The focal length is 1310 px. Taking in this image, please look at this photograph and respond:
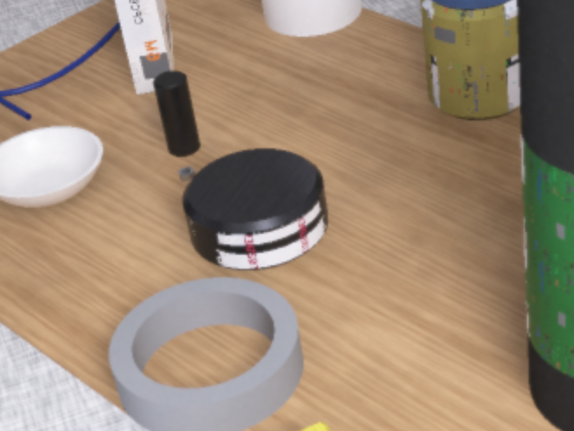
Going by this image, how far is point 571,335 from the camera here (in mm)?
594

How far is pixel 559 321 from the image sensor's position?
0.59 meters

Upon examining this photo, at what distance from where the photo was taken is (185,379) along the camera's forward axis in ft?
2.30

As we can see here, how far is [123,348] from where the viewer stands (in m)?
0.69

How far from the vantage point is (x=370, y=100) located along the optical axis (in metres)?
0.91

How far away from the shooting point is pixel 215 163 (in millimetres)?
805

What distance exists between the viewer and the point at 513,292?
72.4 centimetres
